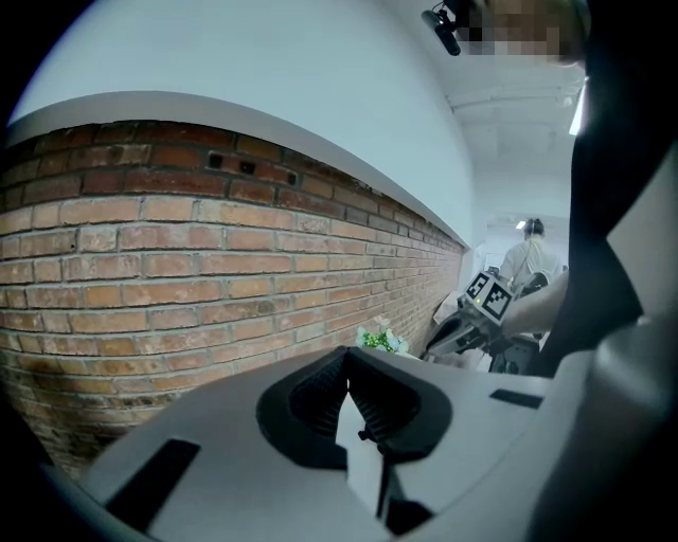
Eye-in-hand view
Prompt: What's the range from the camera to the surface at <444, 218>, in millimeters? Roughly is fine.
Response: 895 mm

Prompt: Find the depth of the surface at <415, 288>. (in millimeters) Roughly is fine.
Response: 1071 mm

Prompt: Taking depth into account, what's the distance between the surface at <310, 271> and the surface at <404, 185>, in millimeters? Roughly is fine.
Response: 440 mm

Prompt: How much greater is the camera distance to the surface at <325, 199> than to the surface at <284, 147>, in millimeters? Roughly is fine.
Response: 120 mm

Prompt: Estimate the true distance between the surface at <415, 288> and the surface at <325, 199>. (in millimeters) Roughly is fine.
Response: 902 mm

